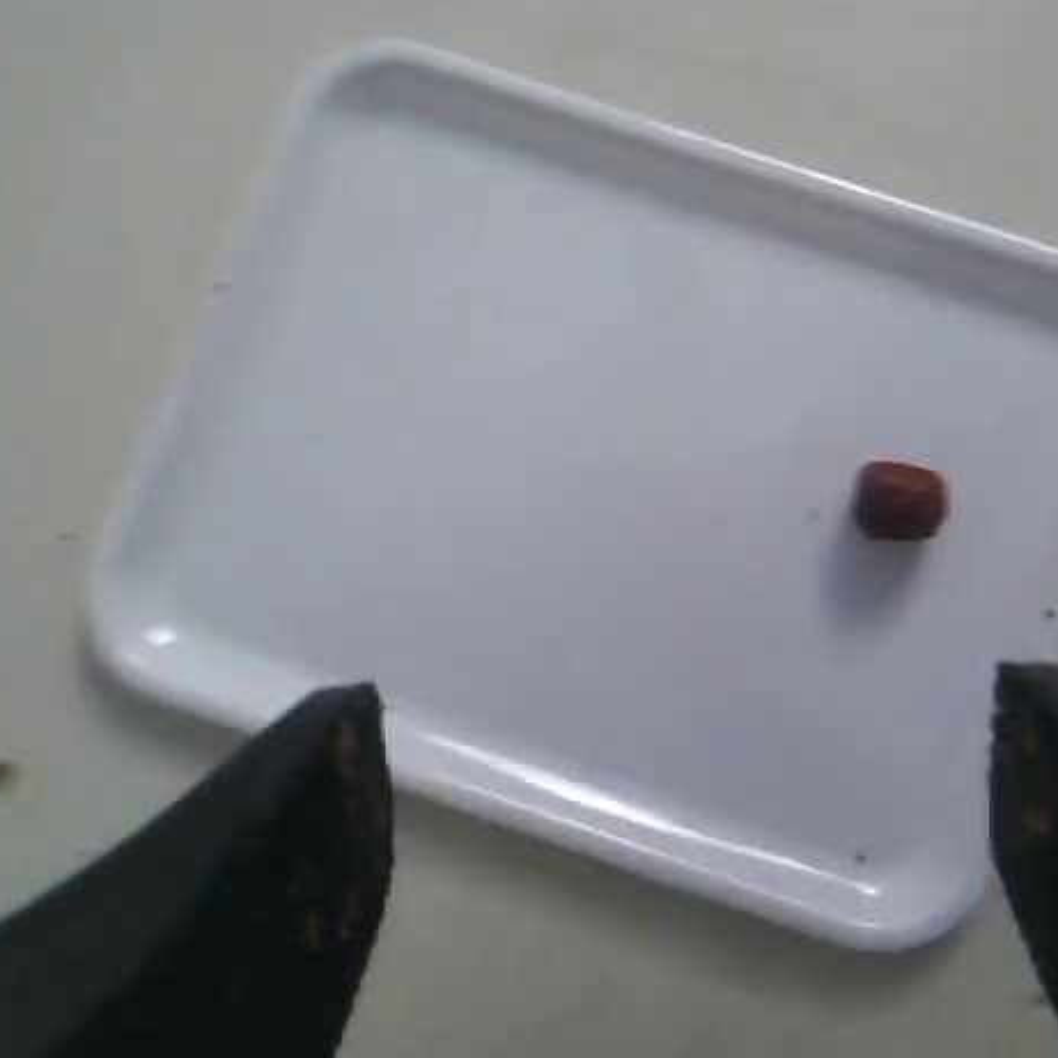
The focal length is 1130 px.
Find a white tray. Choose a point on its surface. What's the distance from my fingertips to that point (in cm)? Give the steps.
Where the fingertips would meet: pixel (683, 756), depth ≈ 12.0 cm
White tray: pixel (551, 368), depth ≈ 32.4 cm
Ahead = object depth − fingertip depth = 32.4 − 12.0 = 20.4 cm
Right of the fingertips ≈ -3.5 cm
Down from the fingertips ≈ -5.7 cm
Straight-line distance = √(ahead² + right² + down²) = √(20.4² + (-3.5)² + (-5.7)²) = 21.5 cm
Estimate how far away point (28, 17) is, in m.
0.346
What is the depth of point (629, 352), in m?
0.324
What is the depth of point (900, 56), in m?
0.332
